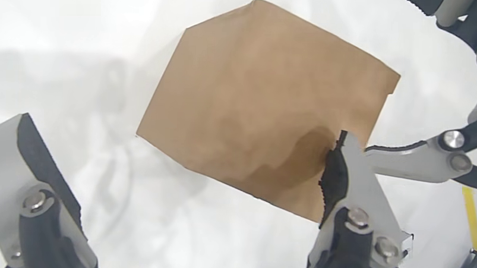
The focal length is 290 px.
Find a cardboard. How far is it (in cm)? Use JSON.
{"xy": [258, 91], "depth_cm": 11.9}
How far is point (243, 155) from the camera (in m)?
0.120
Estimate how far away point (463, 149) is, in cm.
11.7
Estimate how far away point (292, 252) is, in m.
0.267
